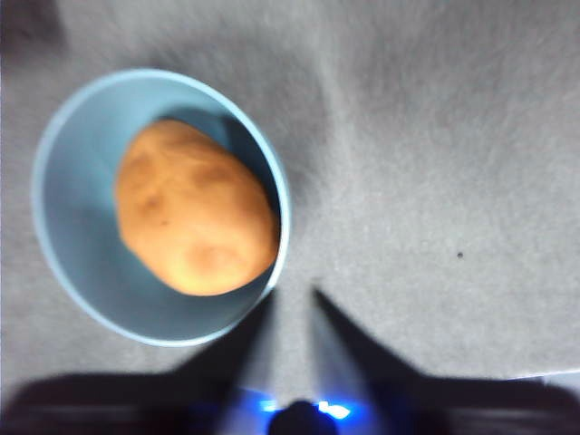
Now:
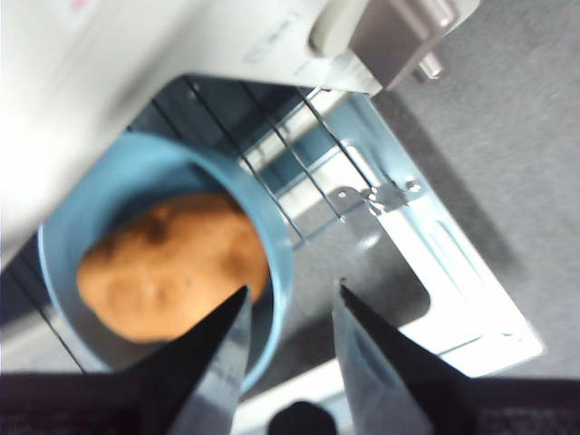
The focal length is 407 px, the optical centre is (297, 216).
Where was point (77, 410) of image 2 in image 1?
on the gripper
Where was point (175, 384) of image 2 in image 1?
on the gripper
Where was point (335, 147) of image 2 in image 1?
out of view
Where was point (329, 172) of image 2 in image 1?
out of view
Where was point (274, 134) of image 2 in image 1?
out of view
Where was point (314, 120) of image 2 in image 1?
out of view
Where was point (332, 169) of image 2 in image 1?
out of view
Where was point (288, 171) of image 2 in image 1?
out of view
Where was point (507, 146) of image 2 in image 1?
out of view
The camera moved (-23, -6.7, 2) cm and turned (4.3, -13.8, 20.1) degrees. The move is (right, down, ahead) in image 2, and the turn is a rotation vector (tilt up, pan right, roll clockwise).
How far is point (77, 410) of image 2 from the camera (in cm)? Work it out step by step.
In image 1: it moves with the camera, so can't triangulate
Depth by eye ≈ 5.2 cm
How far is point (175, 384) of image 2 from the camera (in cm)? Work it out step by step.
In image 1: it moves with the camera, so can't triangulate
Depth by eye ≈ 6.9 cm
